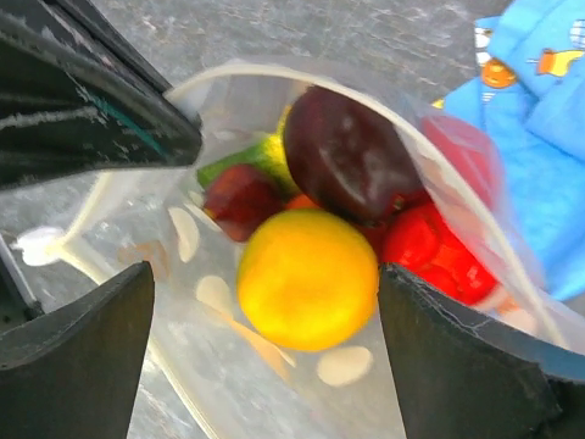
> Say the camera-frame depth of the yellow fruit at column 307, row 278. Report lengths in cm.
Approximately 23.8cm.
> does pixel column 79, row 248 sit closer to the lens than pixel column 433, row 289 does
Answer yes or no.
no
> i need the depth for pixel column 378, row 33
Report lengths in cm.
Its depth is about 38.7cm.
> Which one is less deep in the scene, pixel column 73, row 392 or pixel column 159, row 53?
The nearer one is pixel column 73, row 392.
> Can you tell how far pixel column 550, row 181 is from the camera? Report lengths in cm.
It's 33.8cm away.
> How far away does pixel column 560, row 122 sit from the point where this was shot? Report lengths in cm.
Around 32.5cm.
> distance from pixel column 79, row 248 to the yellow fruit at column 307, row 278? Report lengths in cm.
Looks like 11.3cm.
